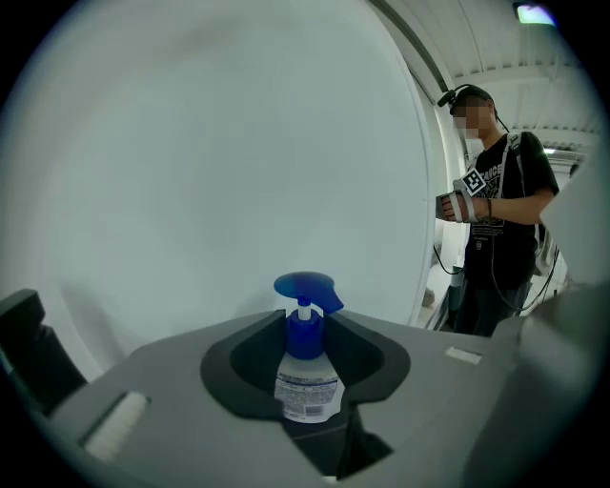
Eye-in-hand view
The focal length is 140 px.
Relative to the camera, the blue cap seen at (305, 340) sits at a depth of 9 centimeters.
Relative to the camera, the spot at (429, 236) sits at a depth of 32 centimeters.
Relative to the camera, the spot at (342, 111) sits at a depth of 13 centimeters.
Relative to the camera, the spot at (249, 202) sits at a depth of 10 centimeters.
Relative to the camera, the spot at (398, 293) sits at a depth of 26 centimeters.
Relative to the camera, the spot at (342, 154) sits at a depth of 14 centimeters.
